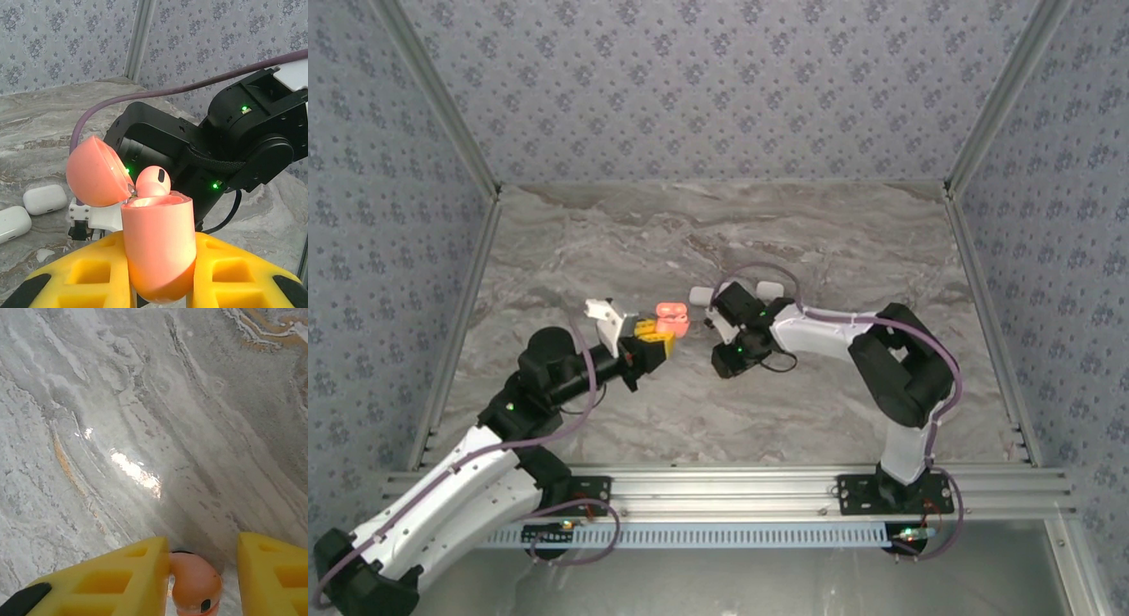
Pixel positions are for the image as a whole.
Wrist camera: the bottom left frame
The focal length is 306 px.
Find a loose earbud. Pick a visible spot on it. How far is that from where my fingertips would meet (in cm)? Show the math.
Where the fingertips would meet: pixel (202, 548), depth ~ 9.3 cm
Loose earbud: pixel (194, 589), depth ~ 8.6 cm
Ahead = object depth - fingertip depth = 8.6 - 9.3 = -0.7 cm
Right of the fingertips ~ -0.2 cm
Down from the fingertips ~ 0.9 cm
Total distance = sqrt(ahead**2 + right**2 + down**2) = sqrt((-0.7)**2 + (-0.2)**2 + 0.9**2) = 1.2 cm
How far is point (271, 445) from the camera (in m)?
0.087
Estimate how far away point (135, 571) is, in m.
0.069
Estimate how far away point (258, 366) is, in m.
0.085
